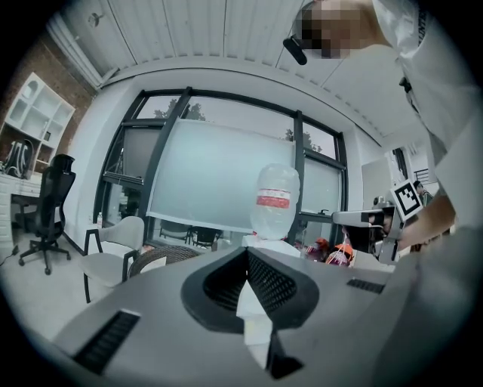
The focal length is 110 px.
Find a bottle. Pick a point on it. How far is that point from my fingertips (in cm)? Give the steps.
Where the fingertips would meet: pixel (252, 243), depth ~ 11.0 cm
Bottle: pixel (272, 215), depth ~ 60.1 cm
Ahead = object depth - fingertip depth = 60.1 - 11.0 = 49.1 cm
Right of the fingertips ~ 14.7 cm
Down from the fingertips ~ 7.8 cm
Distance = sqrt(ahead**2 + right**2 + down**2) = sqrt(49.1**2 + 14.7**2 + 7.8**2) = 51.8 cm
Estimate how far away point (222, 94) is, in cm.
132.0
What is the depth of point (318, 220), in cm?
126.5
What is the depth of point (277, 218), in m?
0.600
